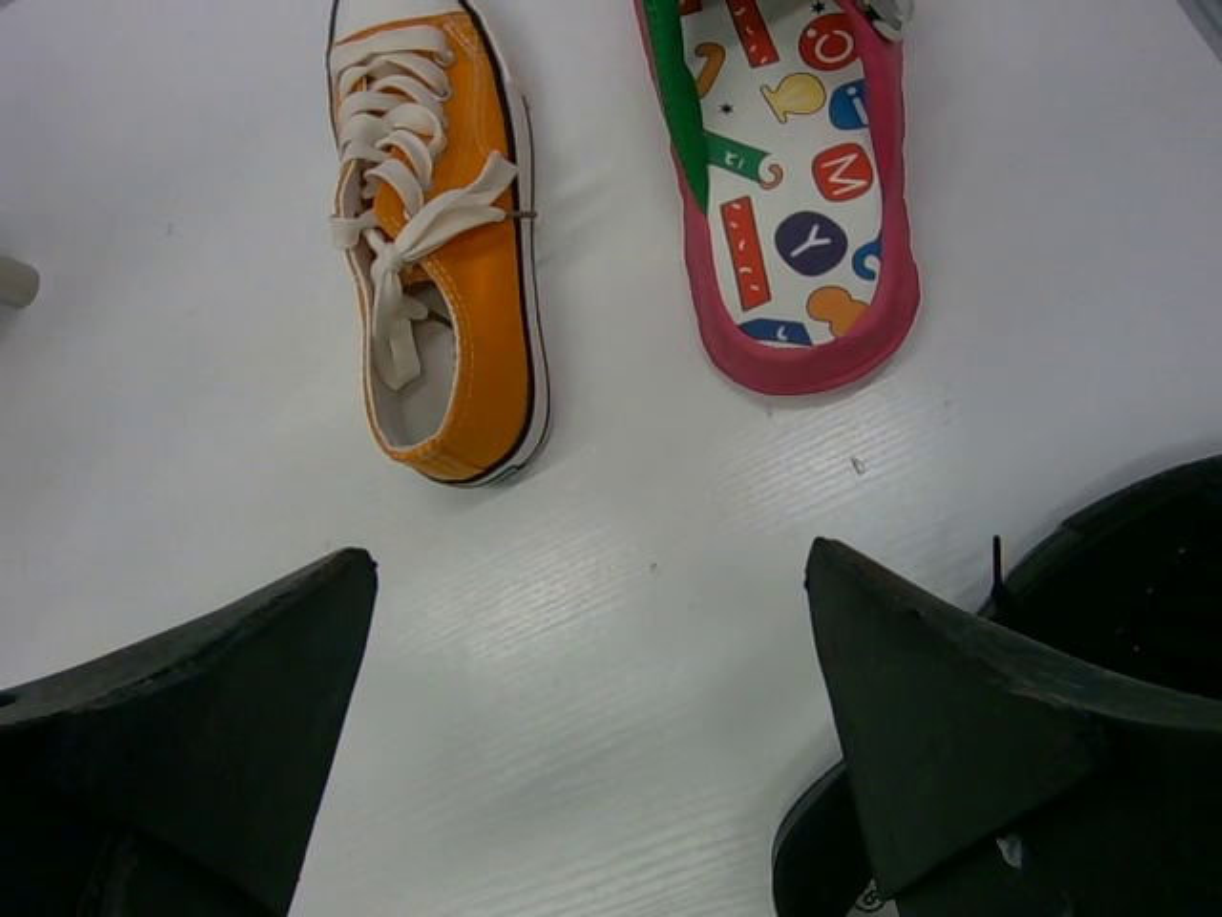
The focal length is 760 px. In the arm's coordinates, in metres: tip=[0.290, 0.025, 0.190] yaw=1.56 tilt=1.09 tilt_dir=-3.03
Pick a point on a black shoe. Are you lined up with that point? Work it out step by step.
Black shoe: pixel (1117, 633)
Spot straight below the gripper: (700, 590)
Gap right in the image: about 0.138 m
Gap up in the image: about -0.019 m
Image right, in the arm's axes = (cos(yaw), sin(yaw)) = (cos(1.56), sin(1.56)) = (0.011, 1.000)
Image up, in the arm's axes = (-sin(yaw), cos(yaw)) = (-1.000, 0.011)
Move = gap right * image right + gap up * image up = 0.138 * (0.011, 1.000) + (-0.019) * (-1.000, 0.011) = (0.021, 0.138) m
New position = tip + move = (0.290, 0.025) + (0.021, 0.138) = (0.311, 0.163) m
Length of the move = sqrt(0.021^2 + 0.138^2) = 0.140 m
Lined up (within 0.02 m)? 0.140 >= 0.02, so no
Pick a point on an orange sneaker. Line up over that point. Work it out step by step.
Orange sneaker: pixel (443, 251)
Spot straight below the gripper: (700, 590)
Gap right in the image: about -0.084 m
Gap up in the image: about 0.128 m
Image right, in the arm's axes = (cos(yaw), sin(yaw)) = (cos(1.56), sin(1.56)) = (0.011, 1.000)
Image up, in the arm's axes = (-sin(yaw), cos(yaw)) = (-1.000, 0.011)
Move = gap right * image right + gap up * image up = -0.084 * (0.011, 1.000) + 0.128 * (-1.000, 0.011) = (-0.129, -0.083) m
New position = tip + move = (0.290, 0.025) + (-0.129, -0.083) = (0.161, -0.058) m
Length of the move = sqrt((-0.129)^2 + (-0.083)^2) = 0.153 m
Already lined up (within 0.02 m)? 0.153 >= 0.02, so no
